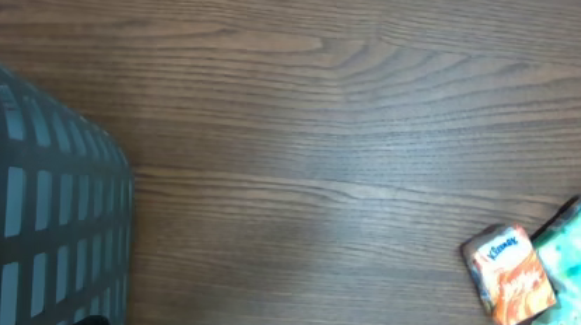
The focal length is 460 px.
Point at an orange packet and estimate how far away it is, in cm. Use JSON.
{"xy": [503, 262], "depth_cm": 37.6}
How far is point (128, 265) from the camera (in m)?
0.372
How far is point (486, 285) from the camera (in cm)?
38.0
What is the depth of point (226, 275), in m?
0.386
